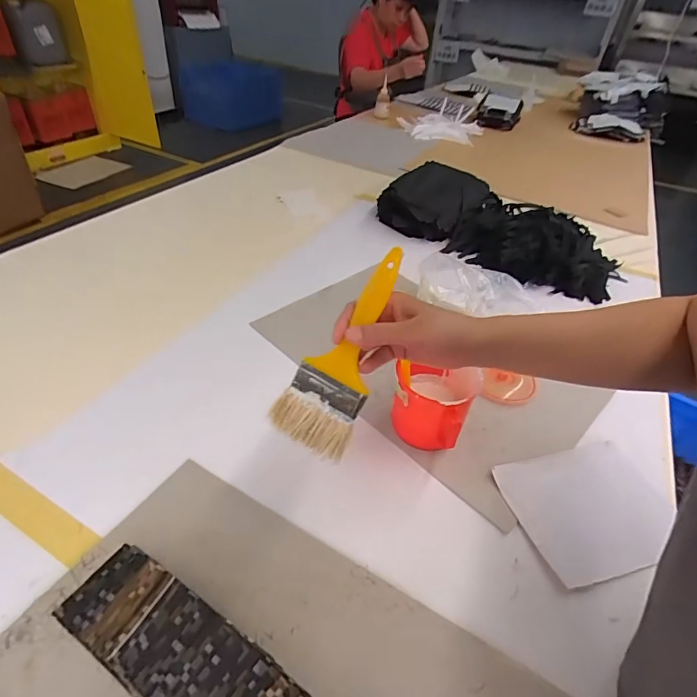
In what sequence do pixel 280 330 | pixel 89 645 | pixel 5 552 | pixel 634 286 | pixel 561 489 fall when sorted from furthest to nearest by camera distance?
pixel 634 286 > pixel 280 330 > pixel 561 489 > pixel 5 552 > pixel 89 645

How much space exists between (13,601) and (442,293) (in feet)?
2.731

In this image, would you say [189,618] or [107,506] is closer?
[189,618]

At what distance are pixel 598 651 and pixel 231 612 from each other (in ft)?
1.242

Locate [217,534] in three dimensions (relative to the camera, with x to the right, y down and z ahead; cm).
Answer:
(-15.3, 21.8, 50.2)

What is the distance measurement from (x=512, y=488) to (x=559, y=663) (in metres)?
0.198

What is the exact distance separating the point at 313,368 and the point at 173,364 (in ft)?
2.105

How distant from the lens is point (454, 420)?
1.809 feet

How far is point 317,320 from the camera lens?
0.787 metres

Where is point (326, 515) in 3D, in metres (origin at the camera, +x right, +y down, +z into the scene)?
(-0.028, 0.209, 0.537)

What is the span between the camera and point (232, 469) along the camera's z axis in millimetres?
1026

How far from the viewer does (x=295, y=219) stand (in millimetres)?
1286

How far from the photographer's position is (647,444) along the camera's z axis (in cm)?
63.7

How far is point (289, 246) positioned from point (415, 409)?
0.952 meters

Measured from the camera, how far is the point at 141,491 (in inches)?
37.89

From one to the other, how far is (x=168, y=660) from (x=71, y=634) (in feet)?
0.348

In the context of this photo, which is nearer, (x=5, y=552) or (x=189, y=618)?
(x=189, y=618)

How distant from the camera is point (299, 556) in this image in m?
0.488

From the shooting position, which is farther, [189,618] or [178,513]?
[178,513]

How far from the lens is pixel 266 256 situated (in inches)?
55.22

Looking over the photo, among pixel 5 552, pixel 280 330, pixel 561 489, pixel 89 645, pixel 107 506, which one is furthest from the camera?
pixel 107 506

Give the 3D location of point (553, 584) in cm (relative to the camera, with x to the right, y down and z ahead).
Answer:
(23.1, 26.6, 48.2)

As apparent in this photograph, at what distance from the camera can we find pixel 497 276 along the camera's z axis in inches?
34.94
